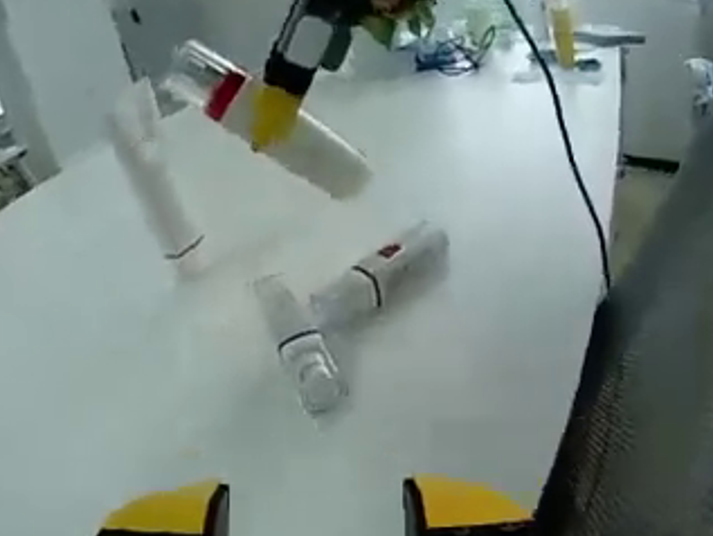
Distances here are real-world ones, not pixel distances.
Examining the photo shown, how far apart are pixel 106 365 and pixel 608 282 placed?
0.394m

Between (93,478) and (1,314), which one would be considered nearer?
(93,478)

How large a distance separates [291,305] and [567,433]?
7.70 inches

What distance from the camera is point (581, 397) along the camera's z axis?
254 millimetres

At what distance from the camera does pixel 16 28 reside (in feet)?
6.123

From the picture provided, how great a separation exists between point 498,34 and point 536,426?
3.948 ft

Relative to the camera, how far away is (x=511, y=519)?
0.087 m

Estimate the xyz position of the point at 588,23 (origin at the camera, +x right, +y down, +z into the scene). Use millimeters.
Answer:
(1113, -1125, 1823)

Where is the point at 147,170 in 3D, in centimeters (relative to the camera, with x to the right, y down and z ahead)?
(-17.3, -8.2, 36.4)

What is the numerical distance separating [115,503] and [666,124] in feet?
8.150

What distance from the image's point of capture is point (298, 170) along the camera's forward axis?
0.328 meters

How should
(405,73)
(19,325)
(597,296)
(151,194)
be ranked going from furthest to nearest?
(405,73) > (19,325) > (151,194) > (597,296)

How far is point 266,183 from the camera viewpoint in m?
0.591

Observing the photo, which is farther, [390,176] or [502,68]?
[502,68]

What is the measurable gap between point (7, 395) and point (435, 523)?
15.70 inches

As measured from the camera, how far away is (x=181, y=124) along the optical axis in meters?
1.063

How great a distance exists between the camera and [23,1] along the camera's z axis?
1845 millimetres

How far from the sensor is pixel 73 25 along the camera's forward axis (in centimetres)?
216.1

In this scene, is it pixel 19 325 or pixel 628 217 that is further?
pixel 628 217

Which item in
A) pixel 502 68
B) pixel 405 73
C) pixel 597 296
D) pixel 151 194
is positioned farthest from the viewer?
pixel 405 73

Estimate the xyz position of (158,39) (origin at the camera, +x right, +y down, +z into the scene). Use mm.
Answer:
(-1481, -1766, 3114)

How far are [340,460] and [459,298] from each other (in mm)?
151

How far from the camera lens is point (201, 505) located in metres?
0.092
